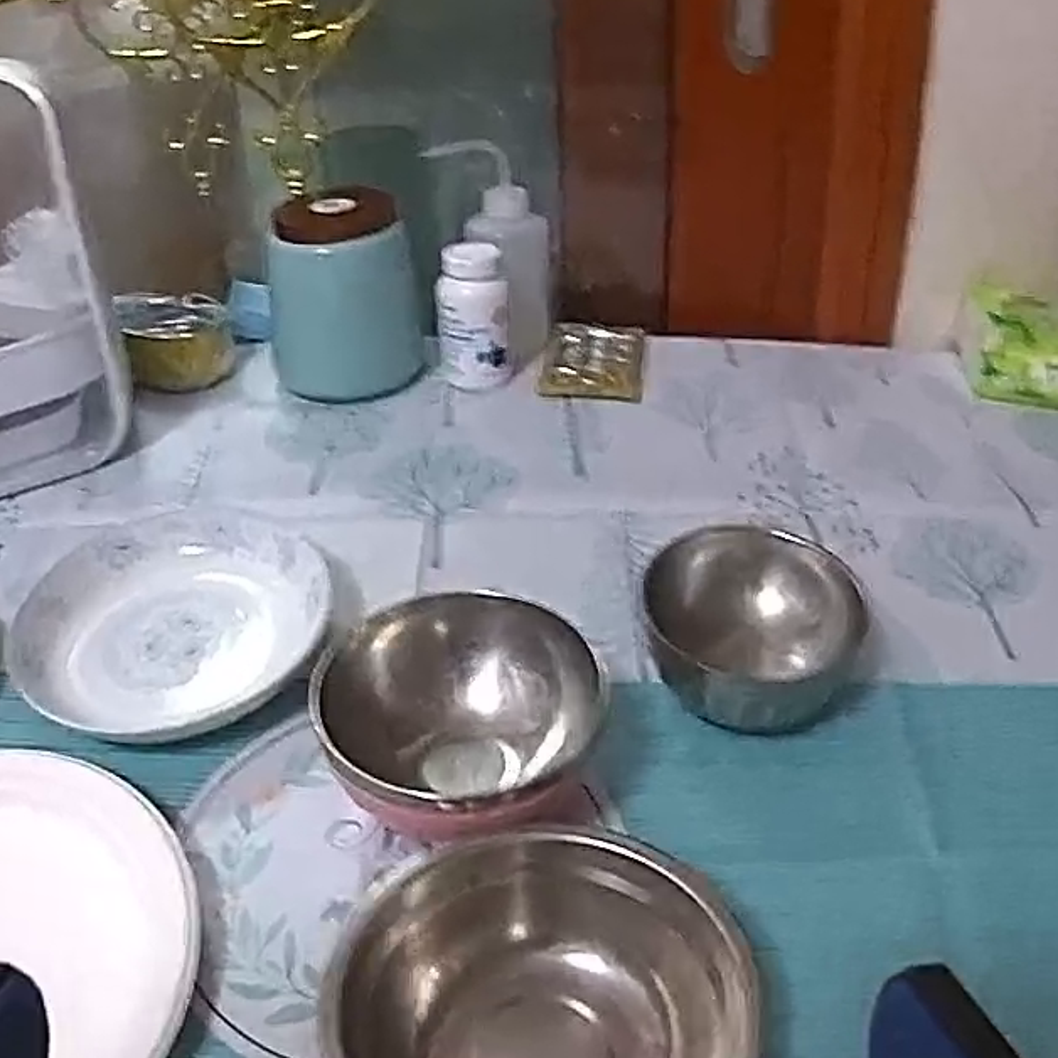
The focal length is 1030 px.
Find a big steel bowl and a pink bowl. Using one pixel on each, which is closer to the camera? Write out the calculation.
Big steel bowl: at (550, 1018), depth ≈ 37.5 cm
Pink bowl: at (460, 711), depth ≈ 44.5 cm
Compare the depths: 37.5 < 44.5
Answer: big steel bowl
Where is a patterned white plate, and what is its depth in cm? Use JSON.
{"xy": [170, 639], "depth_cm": 53.2}
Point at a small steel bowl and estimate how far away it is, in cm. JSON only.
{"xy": [755, 622], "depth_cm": 48.3}
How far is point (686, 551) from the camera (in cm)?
48.6
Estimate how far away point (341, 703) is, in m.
0.429
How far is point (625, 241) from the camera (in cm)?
76.3
